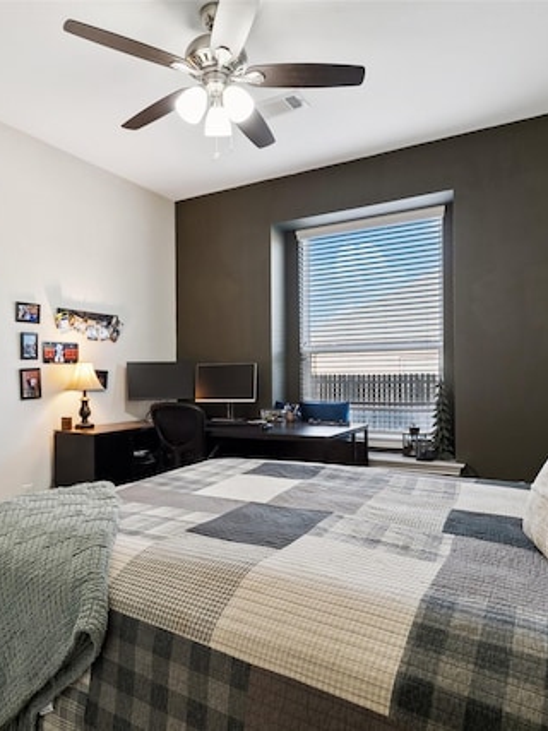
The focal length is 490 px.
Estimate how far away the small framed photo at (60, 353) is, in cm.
359.8
